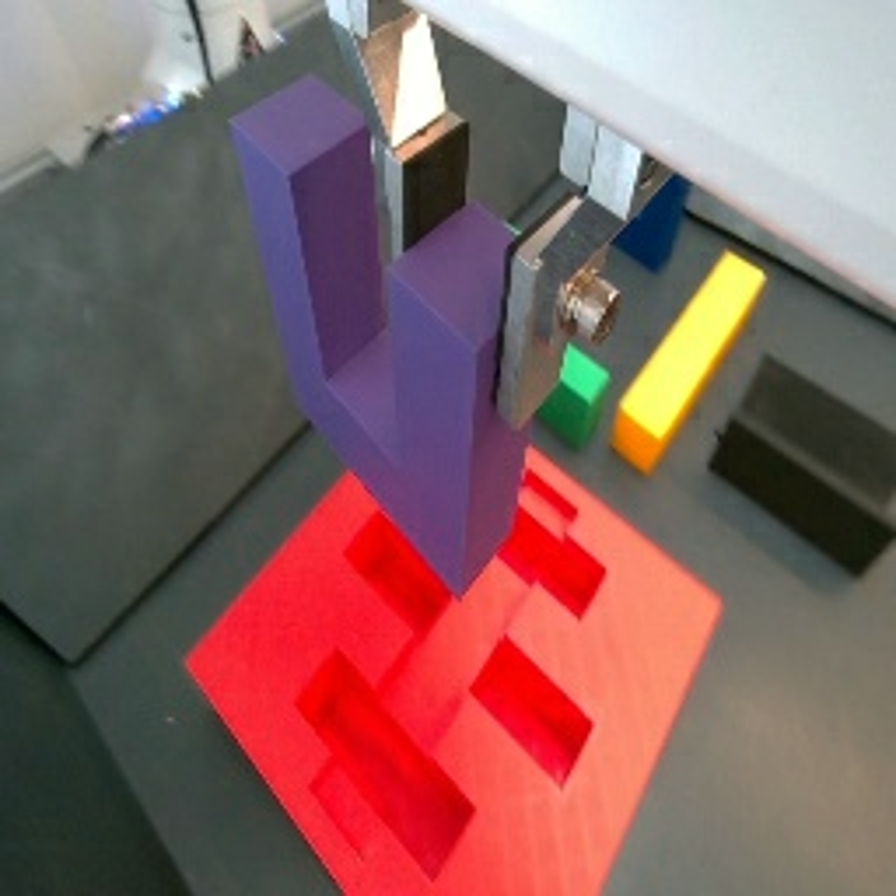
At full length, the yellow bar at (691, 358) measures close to 20 centimeters.
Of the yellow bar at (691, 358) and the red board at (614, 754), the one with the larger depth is the yellow bar.
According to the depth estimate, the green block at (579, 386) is 43 centimeters from the camera.
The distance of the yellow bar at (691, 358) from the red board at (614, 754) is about 27 centimeters.
